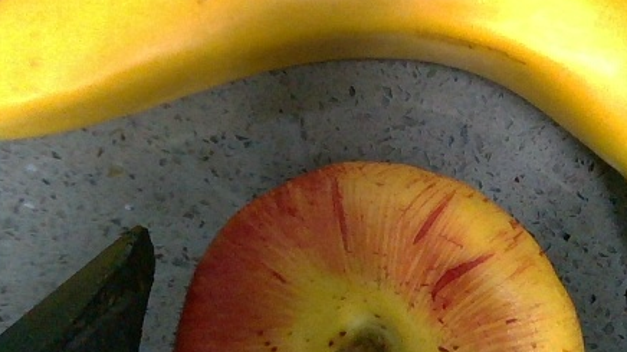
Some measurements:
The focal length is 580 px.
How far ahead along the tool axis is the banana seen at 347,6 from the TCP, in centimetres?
The banana seen at 347,6: 4.2 centimetres.

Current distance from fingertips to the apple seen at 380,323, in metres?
My estimate: 0.020 metres.

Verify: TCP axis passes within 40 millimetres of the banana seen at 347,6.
yes

